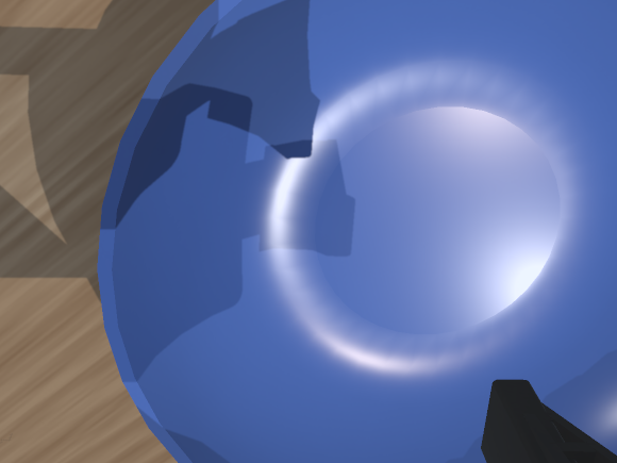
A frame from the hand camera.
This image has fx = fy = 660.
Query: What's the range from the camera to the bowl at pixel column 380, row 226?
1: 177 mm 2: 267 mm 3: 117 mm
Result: 1: 177 mm
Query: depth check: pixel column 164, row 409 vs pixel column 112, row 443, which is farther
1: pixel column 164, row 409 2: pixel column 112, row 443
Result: 2: pixel column 112, row 443
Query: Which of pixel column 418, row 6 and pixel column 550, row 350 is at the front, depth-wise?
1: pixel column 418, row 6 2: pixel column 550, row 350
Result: 1: pixel column 418, row 6
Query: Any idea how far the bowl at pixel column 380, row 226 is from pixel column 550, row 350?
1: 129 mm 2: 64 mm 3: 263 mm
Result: 2: 64 mm
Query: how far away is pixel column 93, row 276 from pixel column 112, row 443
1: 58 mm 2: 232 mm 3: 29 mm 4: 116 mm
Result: 1: 58 mm
